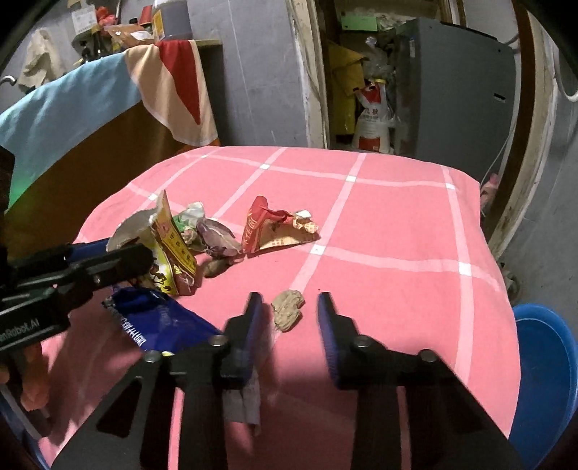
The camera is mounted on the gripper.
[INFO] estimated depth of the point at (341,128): 134 centimetres
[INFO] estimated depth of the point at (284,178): 24 centimetres
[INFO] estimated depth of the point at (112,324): 12 centimetres
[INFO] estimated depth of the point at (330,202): 20 centimetres
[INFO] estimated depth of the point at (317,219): 18 centimetres
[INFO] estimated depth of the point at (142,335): 9 centimetres
